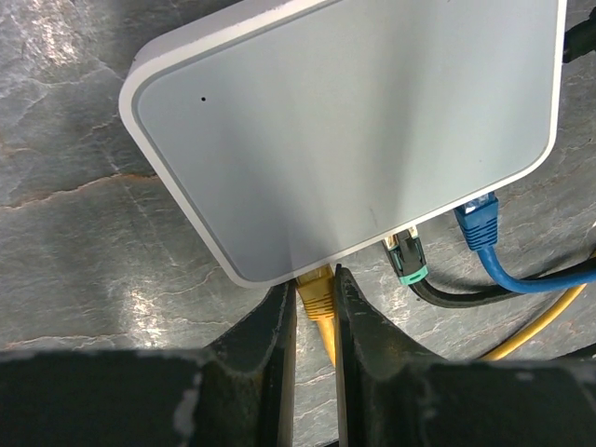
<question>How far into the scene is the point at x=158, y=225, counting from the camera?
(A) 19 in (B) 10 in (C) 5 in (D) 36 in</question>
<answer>(C)</answer>
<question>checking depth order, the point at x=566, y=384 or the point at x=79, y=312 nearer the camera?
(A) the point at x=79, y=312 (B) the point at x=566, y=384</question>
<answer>(B)</answer>
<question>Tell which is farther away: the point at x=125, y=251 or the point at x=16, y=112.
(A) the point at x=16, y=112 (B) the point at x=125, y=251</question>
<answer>(B)</answer>
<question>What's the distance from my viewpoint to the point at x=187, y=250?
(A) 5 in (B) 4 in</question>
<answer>(A)</answer>
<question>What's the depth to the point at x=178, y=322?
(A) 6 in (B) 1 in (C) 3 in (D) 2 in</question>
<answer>(A)</answer>
